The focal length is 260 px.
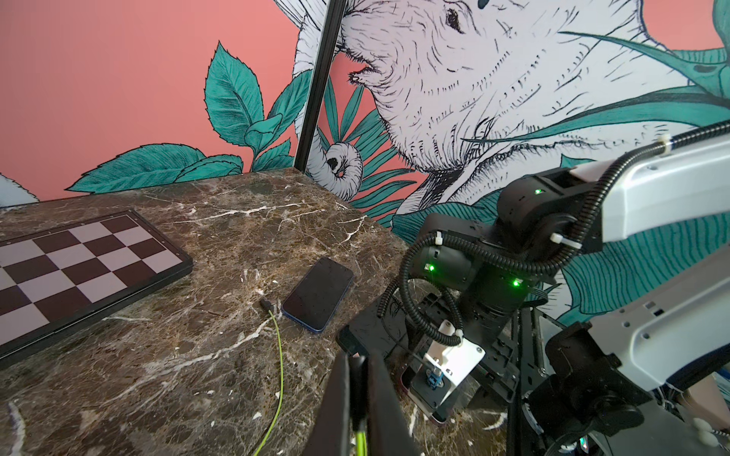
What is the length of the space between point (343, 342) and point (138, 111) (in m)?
0.529

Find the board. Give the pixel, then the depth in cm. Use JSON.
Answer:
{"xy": [79, 268], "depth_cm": 29.6}

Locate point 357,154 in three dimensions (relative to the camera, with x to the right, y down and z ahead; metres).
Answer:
(-0.005, -0.190, 0.787)

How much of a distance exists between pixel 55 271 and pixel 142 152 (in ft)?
0.970

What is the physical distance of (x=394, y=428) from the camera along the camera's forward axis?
62mm

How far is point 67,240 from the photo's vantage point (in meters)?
0.320

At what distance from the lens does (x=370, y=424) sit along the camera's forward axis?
6.6cm

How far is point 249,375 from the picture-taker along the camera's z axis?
0.296 metres

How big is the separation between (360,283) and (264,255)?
0.183 meters

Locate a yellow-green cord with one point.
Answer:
(360, 438)

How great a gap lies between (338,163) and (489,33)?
1.617 ft

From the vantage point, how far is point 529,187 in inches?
9.72

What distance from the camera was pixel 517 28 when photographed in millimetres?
513

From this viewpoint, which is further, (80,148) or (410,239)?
(410,239)

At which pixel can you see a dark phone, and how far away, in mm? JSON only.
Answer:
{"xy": [363, 331], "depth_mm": 392}

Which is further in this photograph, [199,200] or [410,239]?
[410,239]

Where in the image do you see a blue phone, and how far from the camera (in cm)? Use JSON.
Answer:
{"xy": [318, 293], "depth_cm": 41.9}

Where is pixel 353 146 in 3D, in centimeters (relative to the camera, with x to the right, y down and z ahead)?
(-1.8, -21.3, 78.9)

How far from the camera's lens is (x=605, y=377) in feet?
0.926

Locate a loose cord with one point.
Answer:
(281,372)

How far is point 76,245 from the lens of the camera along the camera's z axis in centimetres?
31.9

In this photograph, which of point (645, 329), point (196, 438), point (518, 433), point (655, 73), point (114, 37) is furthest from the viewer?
point (655, 73)
